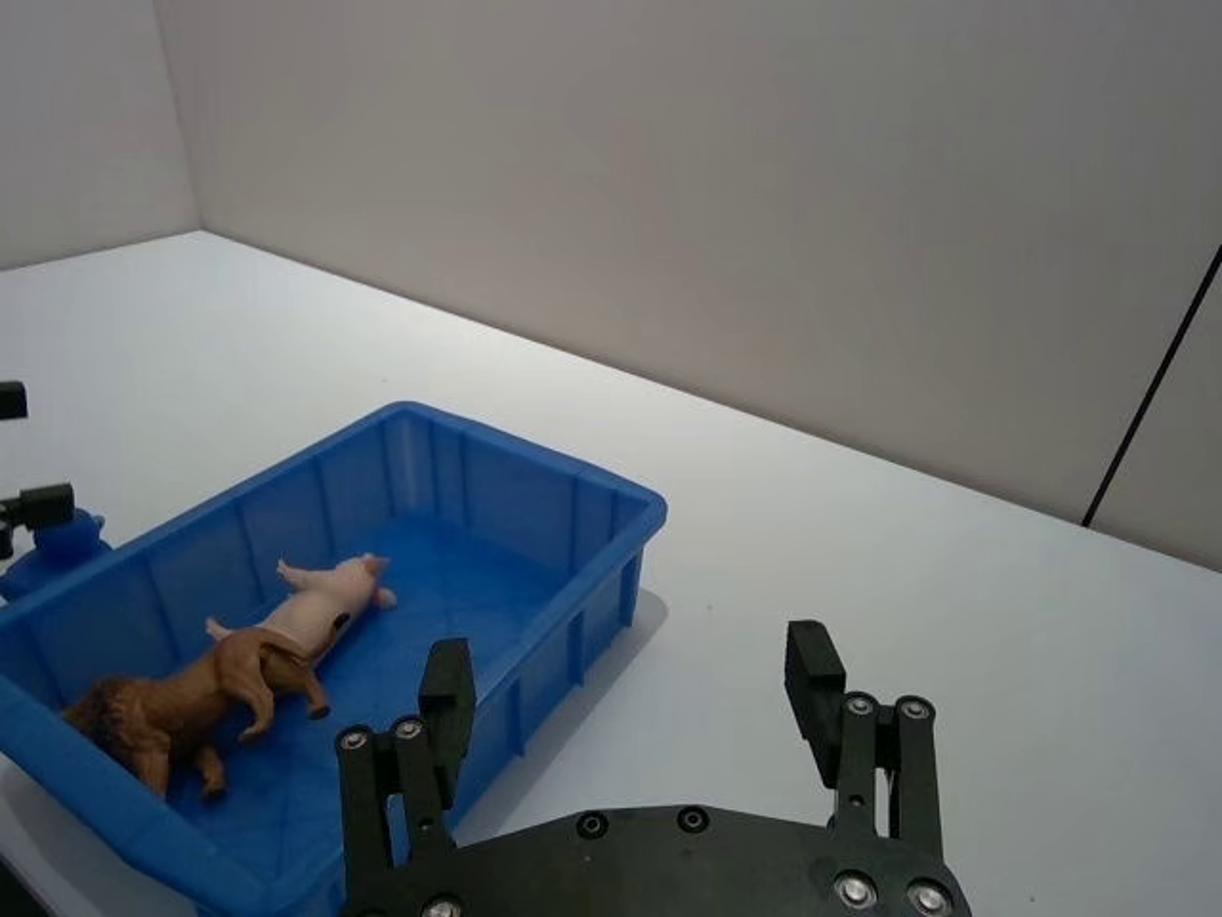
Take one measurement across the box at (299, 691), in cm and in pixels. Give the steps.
Actual span ≈ 25.2 cm
Opposite edges: (69, 811), (664, 503)
Span in the image = √((664 − 69)² + (811 − 503)²) = 670 px
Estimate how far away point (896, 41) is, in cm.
44.1
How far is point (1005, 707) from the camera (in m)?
0.365
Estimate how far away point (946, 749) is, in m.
0.342
